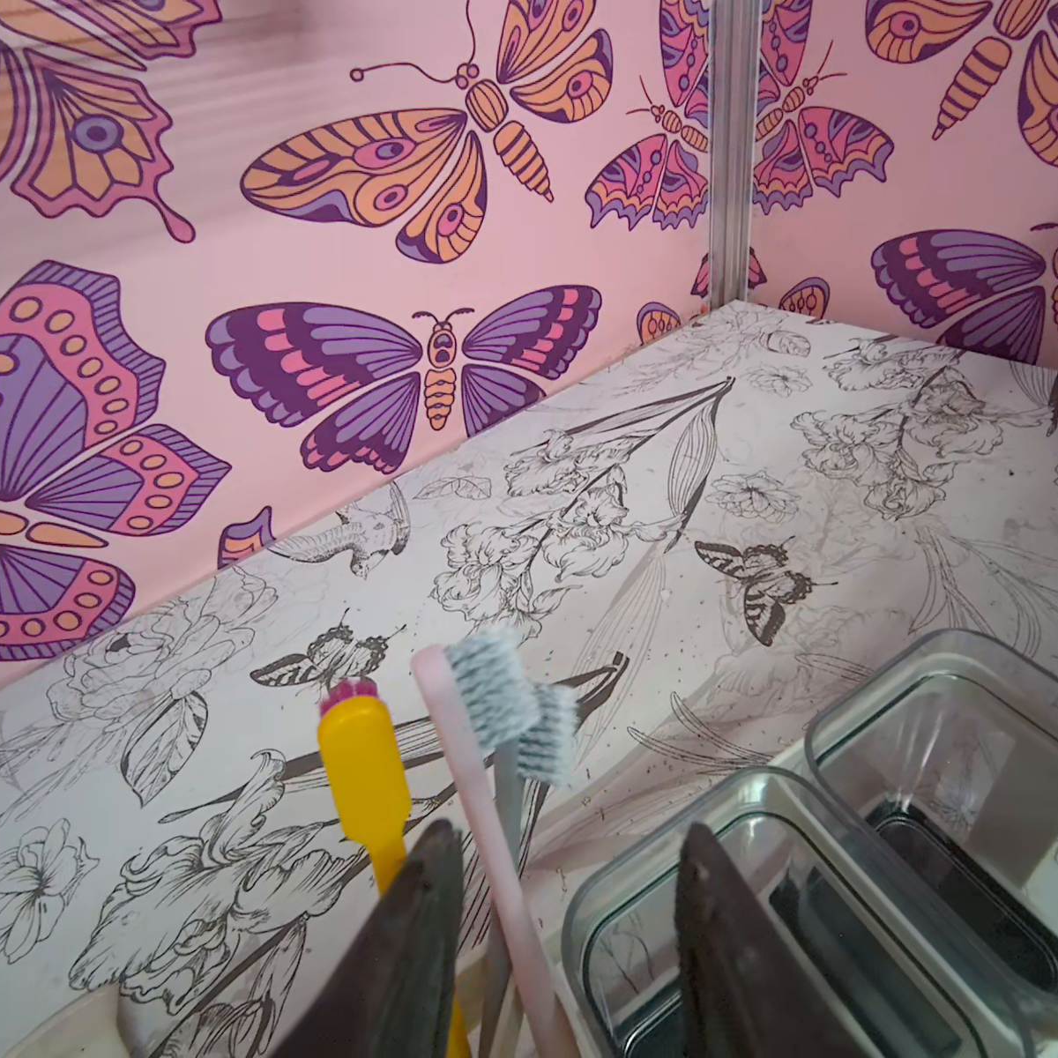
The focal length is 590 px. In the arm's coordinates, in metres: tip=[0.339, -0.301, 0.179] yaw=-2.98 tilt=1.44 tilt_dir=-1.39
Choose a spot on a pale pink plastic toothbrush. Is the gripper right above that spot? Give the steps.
Pale pink plastic toothbrush: at (467, 780)
Going straight down, the gripper lands at: (609, 1007)
Gap right in the image ≈ -0.018 m
Gap up in the image ≈ 0.010 m
Image right, in the arm's axes = (cos(yaw), sin(yaw)) = (cos(-2.98), sin(-2.98)) = (-0.987, -0.161)
Image up, in the arm's axes = (-sin(yaw), cos(yaw)) = (0.161, -0.987)
Move = gap right × image right + gap up × image up = -0.018 × (-0.987, -0.161) + 0.010 × (0.161, -0.987) = (0.019, -0.007) m
New position = tip + move = (0.339, -0.301) + (0.019, -0.007) = (0.358, -0.308) m
Length of the move = √(0.019² + (-0.007)²) = 0.02025 m
Lined up (within 0.02 m)? 0.02025 ≥ 0.02, so no
